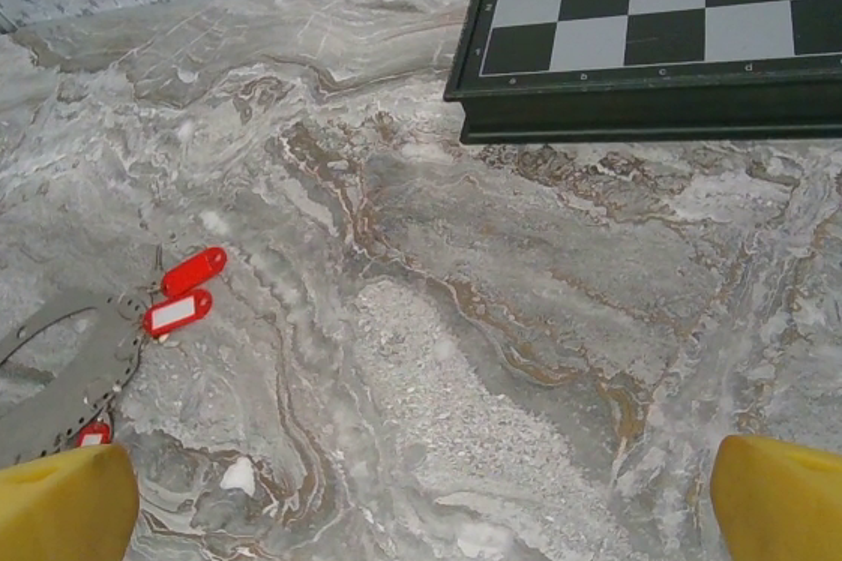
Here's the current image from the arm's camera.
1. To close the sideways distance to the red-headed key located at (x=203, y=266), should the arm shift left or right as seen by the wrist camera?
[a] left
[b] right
a
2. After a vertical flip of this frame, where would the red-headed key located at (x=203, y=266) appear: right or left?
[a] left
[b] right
a
